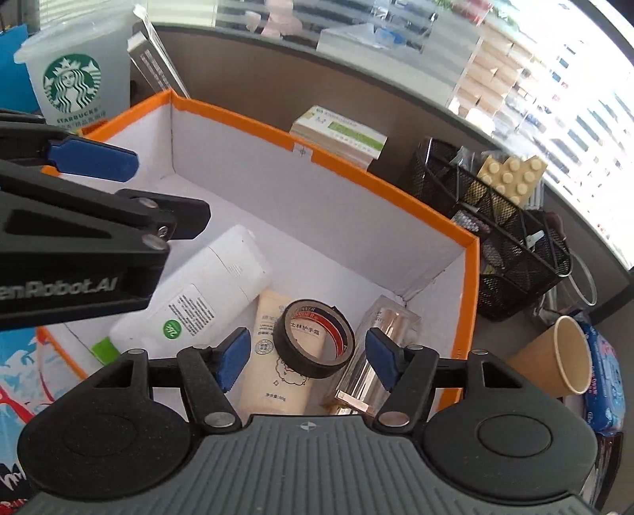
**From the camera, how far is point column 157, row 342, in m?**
0.171

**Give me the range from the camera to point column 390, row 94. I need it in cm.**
26.9

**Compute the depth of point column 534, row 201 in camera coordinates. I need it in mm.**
260

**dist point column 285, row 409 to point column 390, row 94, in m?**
0.305

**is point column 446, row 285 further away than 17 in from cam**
no

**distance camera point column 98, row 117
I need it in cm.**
24.8

